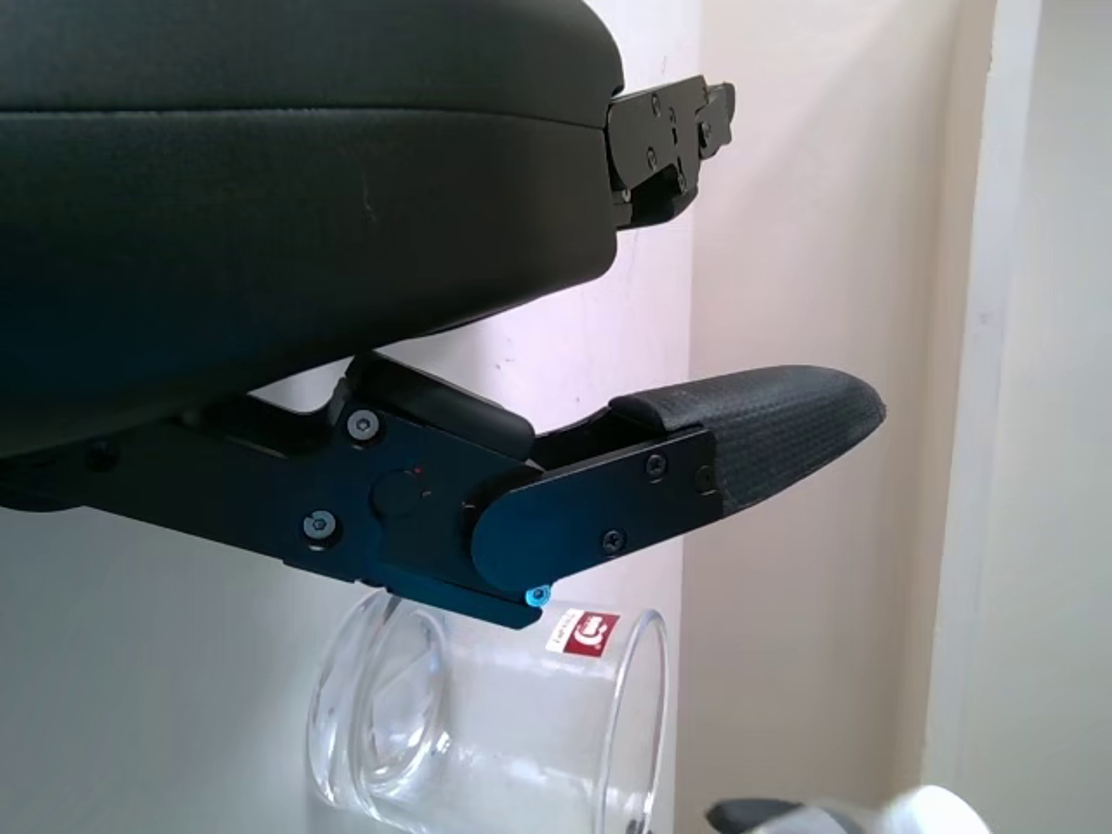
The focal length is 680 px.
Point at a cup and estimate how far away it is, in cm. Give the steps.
Pixel: (496, 732)
Edge pixels: (310, 708), (666, 729)
Span in the image = √((666 − 310)² + (729 − 708)²) = 357 px
Physical span ≈ 7.6 cm
Depth = focal length × physical span / span in the image = 680 × 7.6 / 357 = 14.5 cm
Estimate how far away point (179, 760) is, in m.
0.107
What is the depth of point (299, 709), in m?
0.130
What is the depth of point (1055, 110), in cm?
30.8
